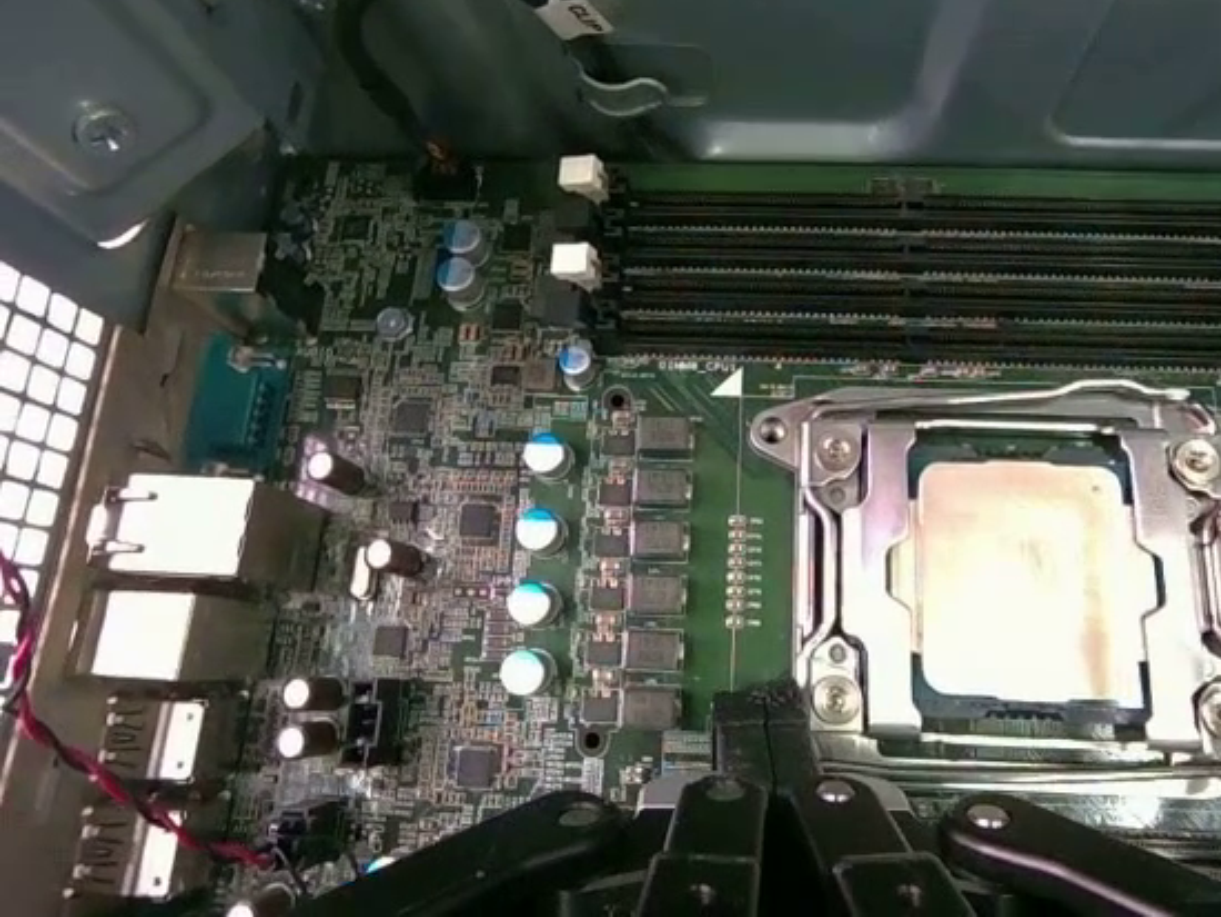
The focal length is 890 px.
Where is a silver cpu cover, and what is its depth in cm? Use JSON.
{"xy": [1024, 593], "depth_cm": 16.1}
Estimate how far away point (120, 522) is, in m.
0.148
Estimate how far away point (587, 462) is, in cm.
17.9
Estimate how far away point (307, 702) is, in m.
0.155
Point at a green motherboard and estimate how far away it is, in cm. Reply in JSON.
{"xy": [436, 407], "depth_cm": 18.4}
